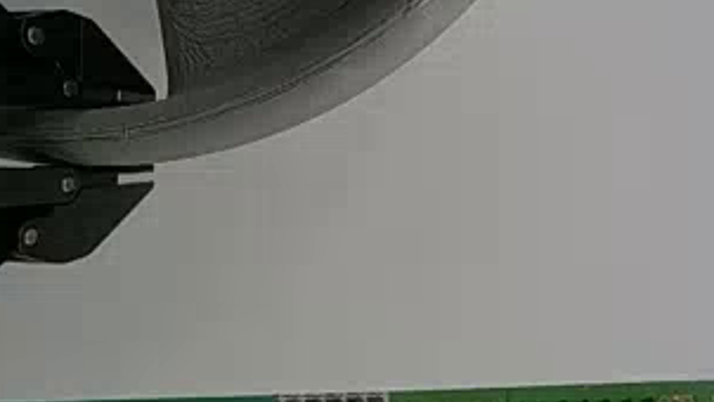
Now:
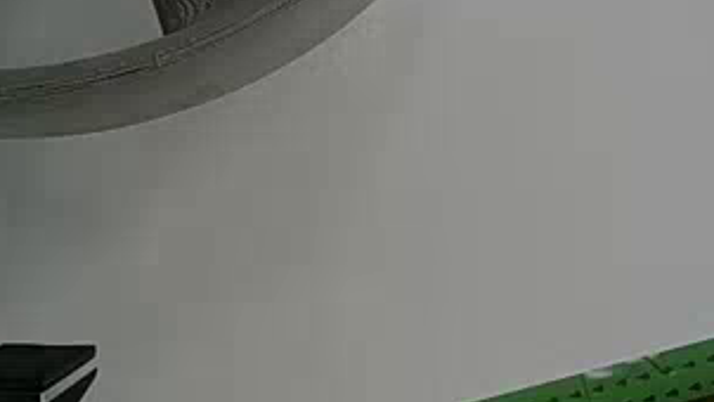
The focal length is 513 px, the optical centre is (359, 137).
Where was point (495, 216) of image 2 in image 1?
[431, 254]
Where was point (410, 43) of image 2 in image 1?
[395, 100]
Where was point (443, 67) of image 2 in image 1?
[417, 126]
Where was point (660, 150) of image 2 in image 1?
[575, 231]
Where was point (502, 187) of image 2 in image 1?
[442, 233]
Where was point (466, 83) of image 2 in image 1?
[433, 144]
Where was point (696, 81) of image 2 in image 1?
[618, 183]
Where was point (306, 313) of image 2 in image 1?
[264, 295]
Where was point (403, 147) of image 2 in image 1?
[370, 183]
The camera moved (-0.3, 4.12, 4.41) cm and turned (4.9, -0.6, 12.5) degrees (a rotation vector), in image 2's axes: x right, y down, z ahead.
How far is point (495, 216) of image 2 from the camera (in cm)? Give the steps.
Same point in image 1: (431, 254)
Lens distortion: small
With the camera's turn undone = (431, 254) rotated by (-4.9, 0.6, -12.5) degrees = (467, 281)
Disparity in y = 281 − 216 = 65 px
Pixels from centre = 281 − 137 = 144 px
Depth = (focal length × move down − pixels from centre × move ahead) ÷ disparity = (513 × 4.12 − 144 × 4.41) ÷ 65 = (2113.56 − 635.04) ÷ 65 = 1478.52 ÷ 65 = 22.7 cm
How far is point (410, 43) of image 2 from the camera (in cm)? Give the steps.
Same point in image 1: (395, 100)
Lens distortion: small
With the camera's turn undone = (395, 100) rotated by (-4.9, 0.6, -12.5) degrees = (396, 136)
Disparity in y = 136 − 43 = 93 px
Pixels from centre = 136 − 137 = -1 px
Depth = (focal length × move down − pixels from centre × move ahead) ÷ disparity = (513 × 4.12 − (-1) × 4.41) ÷ 93 = (2113.56 − (-4.41)) ÷ 93 = 2117.97 ÷ 93 = 22.8 cm
